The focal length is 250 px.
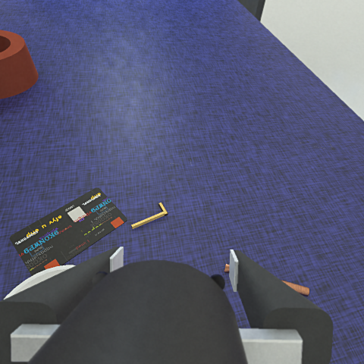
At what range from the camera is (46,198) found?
25.9 centimetres

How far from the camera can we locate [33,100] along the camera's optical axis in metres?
0.364

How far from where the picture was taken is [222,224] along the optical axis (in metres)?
0.247

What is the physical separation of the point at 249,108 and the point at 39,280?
333mm

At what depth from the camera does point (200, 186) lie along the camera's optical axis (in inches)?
10.90

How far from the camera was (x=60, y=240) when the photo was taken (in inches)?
9.07

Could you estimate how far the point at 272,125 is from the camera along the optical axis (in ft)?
1.161

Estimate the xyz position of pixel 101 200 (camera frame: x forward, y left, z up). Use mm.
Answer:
(259, 79, -19)

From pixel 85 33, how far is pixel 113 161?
0.369 metres

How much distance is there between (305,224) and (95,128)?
0.274 metres

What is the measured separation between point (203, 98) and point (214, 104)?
2.3 cm

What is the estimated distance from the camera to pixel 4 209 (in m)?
0.250

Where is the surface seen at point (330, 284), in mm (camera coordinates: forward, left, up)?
(211, -130, -89)

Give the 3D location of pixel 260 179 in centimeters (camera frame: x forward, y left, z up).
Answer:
(28.7, -9.2, 0.3)

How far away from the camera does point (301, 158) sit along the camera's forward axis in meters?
0.312

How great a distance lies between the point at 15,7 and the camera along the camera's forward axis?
23.01 inches
